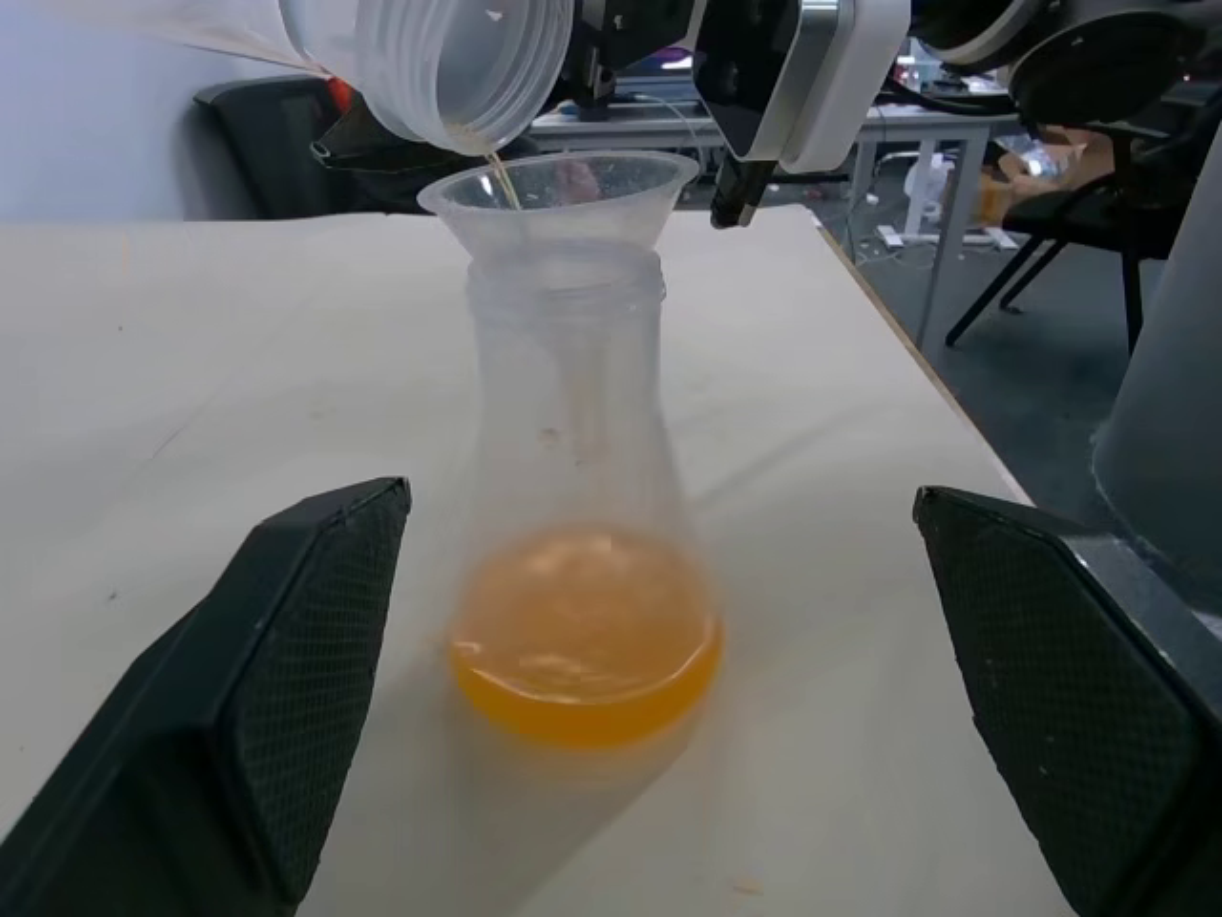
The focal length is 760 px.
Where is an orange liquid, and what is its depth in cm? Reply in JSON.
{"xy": [600, 660], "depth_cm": 21.7}
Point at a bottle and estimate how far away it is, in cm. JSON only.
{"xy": [489, 65], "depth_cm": 16.7}
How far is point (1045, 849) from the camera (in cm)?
7.4
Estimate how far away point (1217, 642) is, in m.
0.062
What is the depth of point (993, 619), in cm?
8.3
